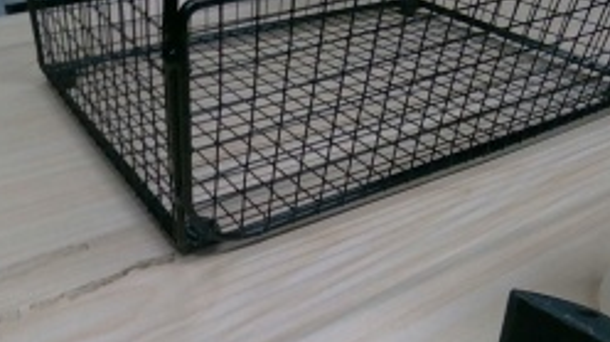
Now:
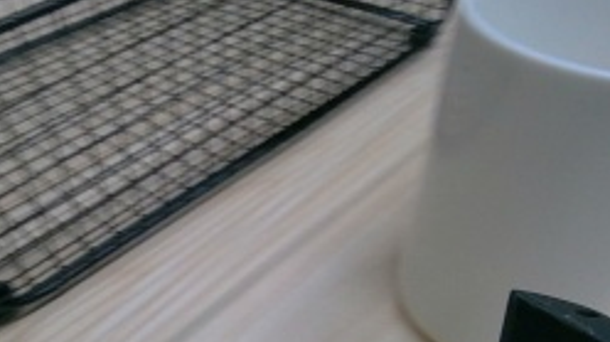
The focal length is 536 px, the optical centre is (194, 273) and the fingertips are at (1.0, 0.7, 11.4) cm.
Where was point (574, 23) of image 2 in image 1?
out of view
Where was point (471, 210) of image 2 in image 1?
out of view
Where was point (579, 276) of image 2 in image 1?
out of view
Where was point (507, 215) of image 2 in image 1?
out of view
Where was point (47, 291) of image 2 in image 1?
[252, 234]
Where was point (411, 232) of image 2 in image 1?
out of view
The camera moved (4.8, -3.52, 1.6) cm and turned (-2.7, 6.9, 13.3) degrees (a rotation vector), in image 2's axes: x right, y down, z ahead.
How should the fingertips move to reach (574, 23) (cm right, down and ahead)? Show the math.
In image 1: out of view, so can't triangulate
Depth ≈ 14.6 cm
Right of the camera ≈ 10.5 cm
Down from the camera ≈ -6.9 cm
From the fingertips = (right, down, depth) − fingertips = (10.5, -6.9, 14.6) − (1.0, 0.7, 11.4) = (9.5, -7.6, 3.2) cm
Is that point where the fingertips would close? no
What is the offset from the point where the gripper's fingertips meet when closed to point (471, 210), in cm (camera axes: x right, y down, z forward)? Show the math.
In image 1: out of view, so can't triangulate
Depth ≈ 13.7 cm
Right of the camera = (x − centre x) × depth ÷ focal length = (471 − 194) × 13.7 ÷ 536 = 7.1 cm
Down from the camera = (y − centre y) × depth ÷ focal length = (210 − 273) × 13.7 ÷ 536 = -1.6 cm
From the fingertips = (right, down, depth) − fingertips = (7.1, -1.6, 13.7) − (1.0, 0.7, 11.4) = (6.1, -2.3, 2.3) cm
Is that point where the fingertips would close? no
